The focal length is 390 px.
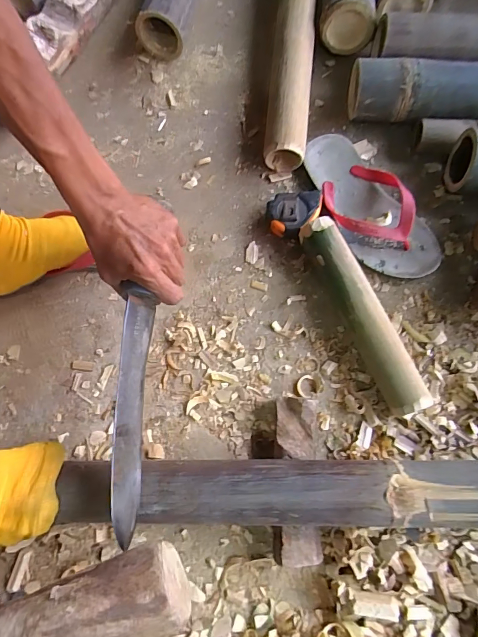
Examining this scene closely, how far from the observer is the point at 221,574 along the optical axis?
1.342 feet

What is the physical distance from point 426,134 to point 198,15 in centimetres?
38.2

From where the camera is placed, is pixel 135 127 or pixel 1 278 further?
pixel 135 127

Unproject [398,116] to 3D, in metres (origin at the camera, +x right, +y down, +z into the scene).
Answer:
(0.206, -0.261, 0.503)

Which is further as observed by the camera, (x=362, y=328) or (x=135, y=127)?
(x=135, y=127)

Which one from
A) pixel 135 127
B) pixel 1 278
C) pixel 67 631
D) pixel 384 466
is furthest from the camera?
pixel 135 127

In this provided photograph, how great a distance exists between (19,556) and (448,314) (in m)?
0.557

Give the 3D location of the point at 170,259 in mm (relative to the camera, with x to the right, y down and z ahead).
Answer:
(-63, -55, 362)

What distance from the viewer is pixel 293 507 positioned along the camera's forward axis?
35.3 cm

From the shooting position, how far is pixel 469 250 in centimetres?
49.0

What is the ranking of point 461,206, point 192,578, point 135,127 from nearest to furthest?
point 192,578, point 461,206, point 135,127

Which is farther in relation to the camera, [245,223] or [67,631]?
[245,223]

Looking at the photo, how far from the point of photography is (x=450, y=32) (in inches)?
18.82

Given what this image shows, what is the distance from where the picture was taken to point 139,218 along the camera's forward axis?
35.4cm

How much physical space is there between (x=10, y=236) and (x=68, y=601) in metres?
0.351

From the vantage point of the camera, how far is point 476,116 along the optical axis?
0.484 meters

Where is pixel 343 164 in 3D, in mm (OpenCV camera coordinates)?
(138, -204, 515)

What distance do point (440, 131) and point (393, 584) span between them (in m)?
0.523

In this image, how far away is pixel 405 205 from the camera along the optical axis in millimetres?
463

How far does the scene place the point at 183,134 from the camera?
560 millimetres

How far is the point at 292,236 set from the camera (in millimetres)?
510

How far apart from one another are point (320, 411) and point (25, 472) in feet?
1.018

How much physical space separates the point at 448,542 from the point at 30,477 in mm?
425
